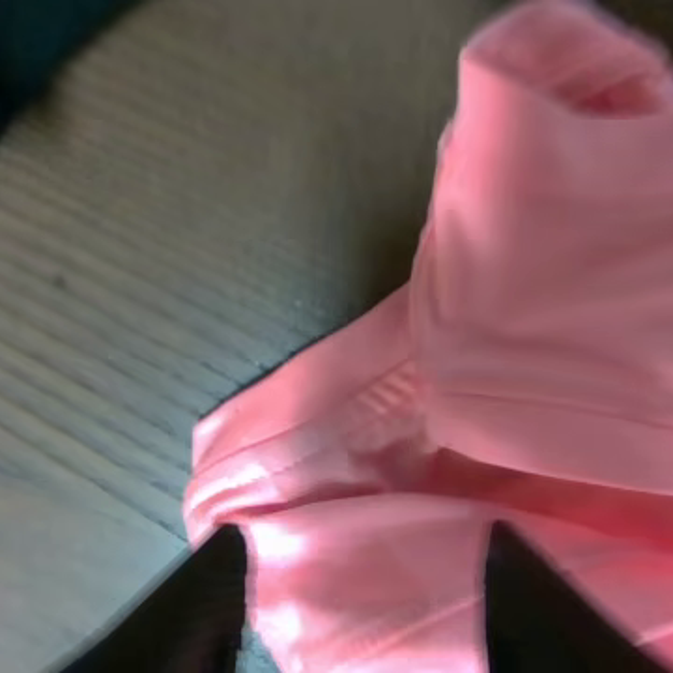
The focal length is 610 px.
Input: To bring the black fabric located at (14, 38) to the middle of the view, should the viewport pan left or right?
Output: left
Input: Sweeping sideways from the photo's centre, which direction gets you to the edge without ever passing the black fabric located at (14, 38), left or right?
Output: right
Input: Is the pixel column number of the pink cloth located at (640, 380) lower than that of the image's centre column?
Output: no
